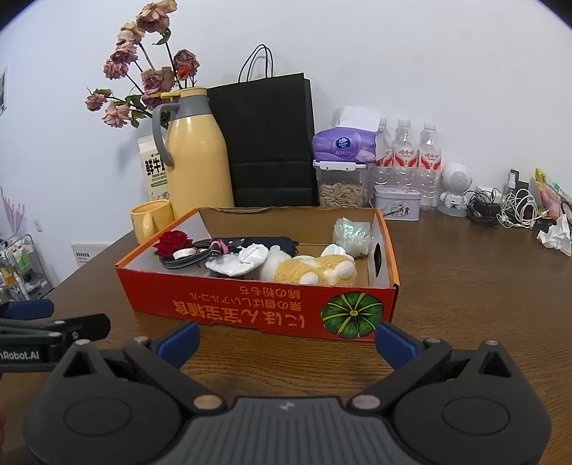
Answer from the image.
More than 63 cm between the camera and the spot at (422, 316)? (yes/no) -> No.
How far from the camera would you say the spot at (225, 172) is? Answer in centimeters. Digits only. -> 55.3
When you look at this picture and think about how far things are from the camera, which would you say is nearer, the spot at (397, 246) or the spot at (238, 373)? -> spot at (238, 373)
